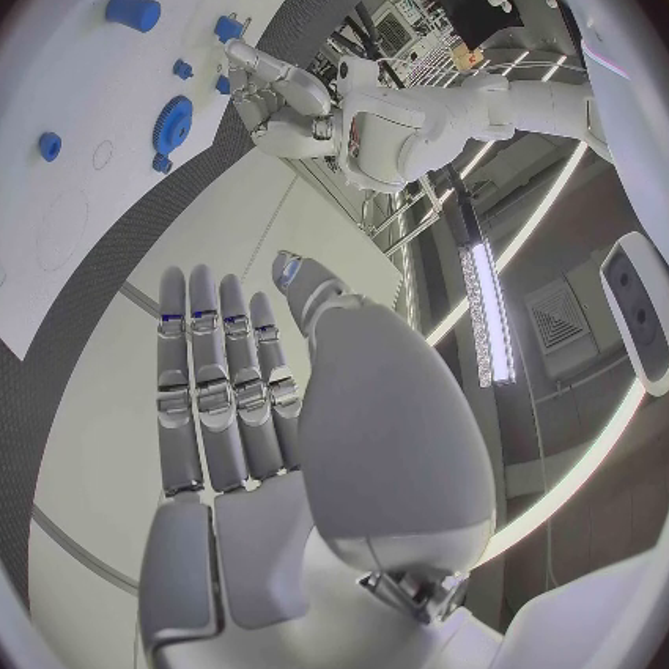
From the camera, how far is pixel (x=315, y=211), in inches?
52.9 in.

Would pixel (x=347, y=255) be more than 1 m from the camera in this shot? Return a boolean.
True

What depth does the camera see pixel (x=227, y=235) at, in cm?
117.3 cm.

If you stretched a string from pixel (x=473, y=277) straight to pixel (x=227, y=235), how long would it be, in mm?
1290 mm.

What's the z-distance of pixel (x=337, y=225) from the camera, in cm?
139.1 cm.

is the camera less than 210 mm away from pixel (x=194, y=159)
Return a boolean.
False

